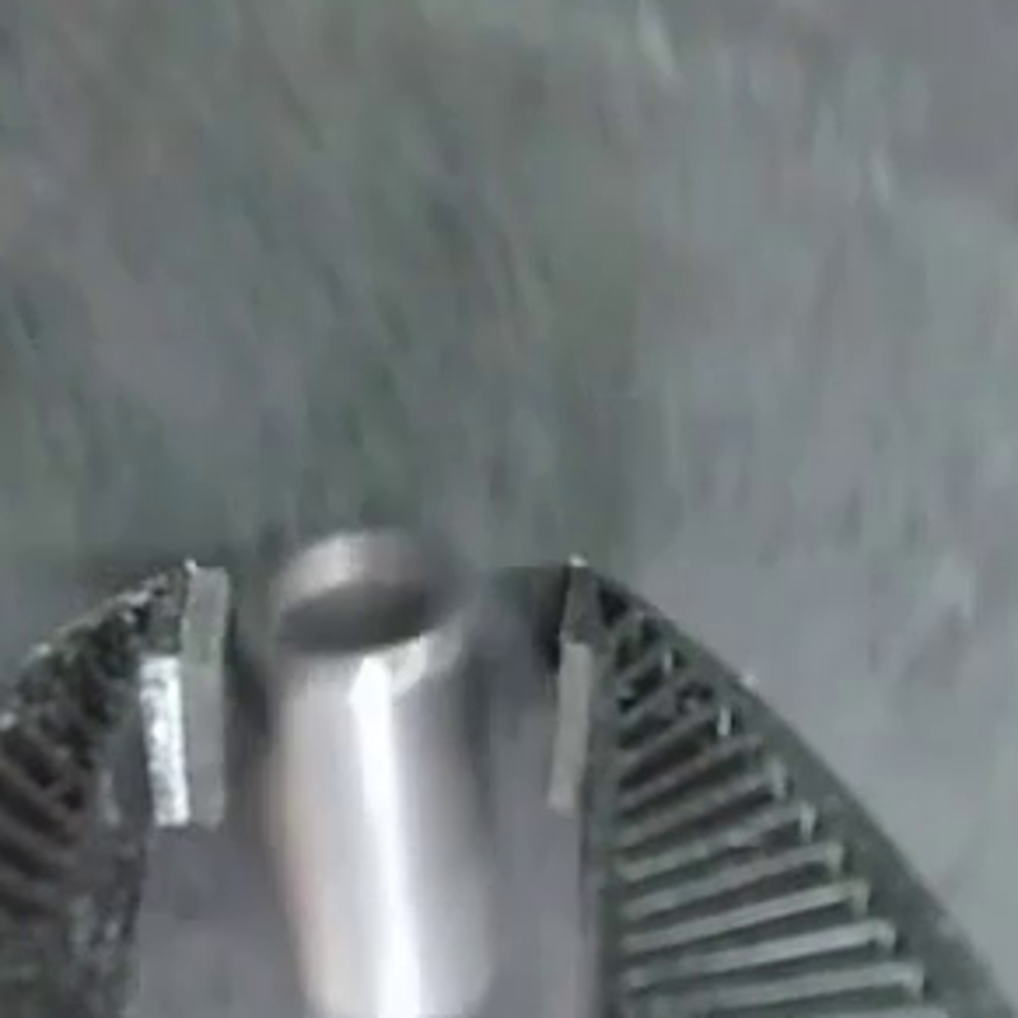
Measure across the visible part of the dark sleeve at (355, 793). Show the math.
True span ≈ 1.6 cm
Edge pixels: (266, 800), (476, 785)
Span in the image = √((476 − 266)² + (800 − 785)²) = 211 px
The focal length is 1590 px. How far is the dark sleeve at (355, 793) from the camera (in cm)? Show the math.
Depth = focal length × true span / span in the image = 1590 × 1.6 / 211 = 12.1 cm
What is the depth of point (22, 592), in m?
0.127
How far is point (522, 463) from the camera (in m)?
0.121
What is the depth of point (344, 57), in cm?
10.8
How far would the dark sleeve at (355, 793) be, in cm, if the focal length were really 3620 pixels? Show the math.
Depth = focal length × true span / span in the image = 3620 × 1.6 / 211 = 27.5 cm
